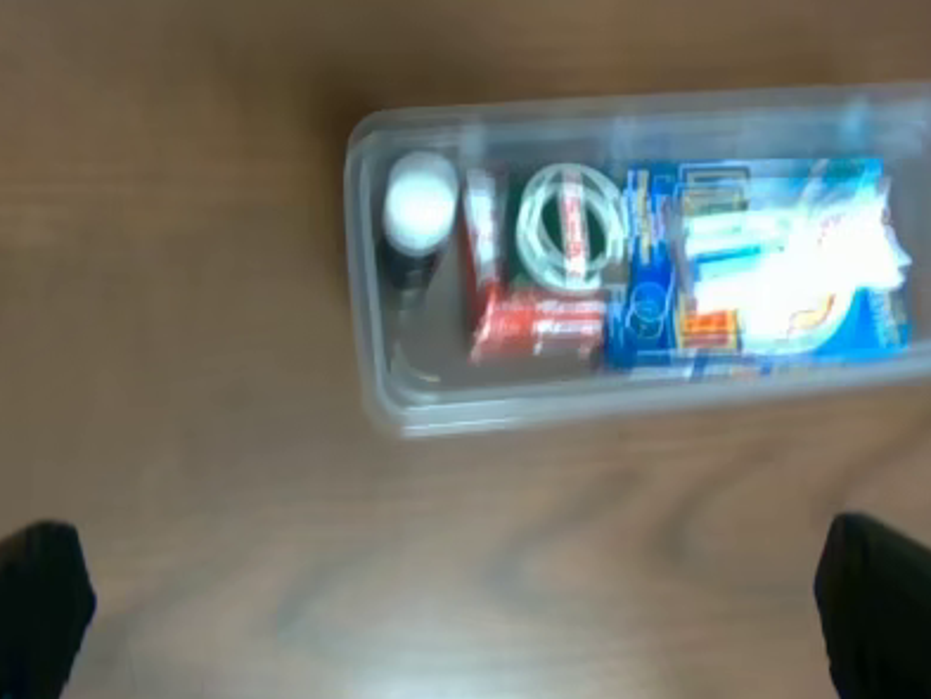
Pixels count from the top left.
Q: How far forward until the jaws are level with the container @ [927, 126]?
A: approximately 12.4 inches
Q: Is the container @ [927, 126] positioned to the left or right of the gripper in this frame?
A: right
